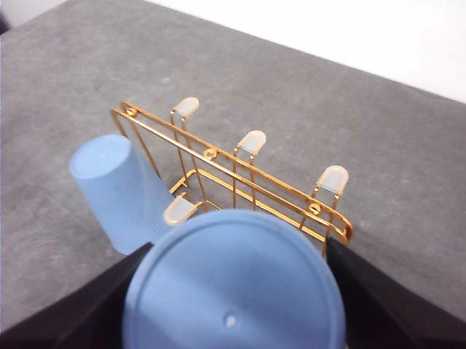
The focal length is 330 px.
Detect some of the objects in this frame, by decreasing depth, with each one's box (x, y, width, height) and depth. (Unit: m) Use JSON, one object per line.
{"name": "blue cup", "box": [69, 135, 104, 119], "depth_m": 0.299}
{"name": "blue cup", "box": [122, 210, 223, 139], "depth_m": 0.094}

